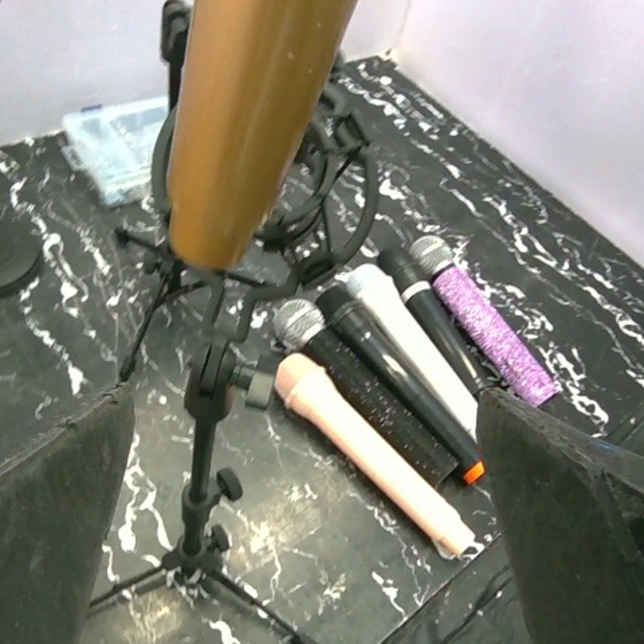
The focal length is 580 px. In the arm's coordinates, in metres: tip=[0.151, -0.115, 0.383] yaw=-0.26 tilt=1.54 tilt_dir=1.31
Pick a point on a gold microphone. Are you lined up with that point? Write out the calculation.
Gold microphone: pixel (264, 43)
Going straight down, the gripper lands: below the picture
Offset right in the picture ≈ -0.023 m
Offset up in the picture ≈ 0.050 m
Picture right, in the arm's axes = (cos(yaw), sin(yaw)) = (cos(-0.26), sin(-0.26)) = (0.966, -0.257)
Picture up, in the arm's axes = (-sin(yaw), cos(yaw)) = (0.257, 0.966)
Move = offset right × picture right + offset up × picture up = -0.023 × (0.966, -0.257) + 0.050 × (0.257, 0.966) = (-0.009, 0.054) m
Goal = tip + move = (0.151, -0.115) + (-0.009, 0.054) = (0.142, -0.061) m
Length of the move = √((-0.009)² + 0.054²) = 0.055 m
Lined up (within 0.02 m)? 0.055 ≥ 0.02, so no
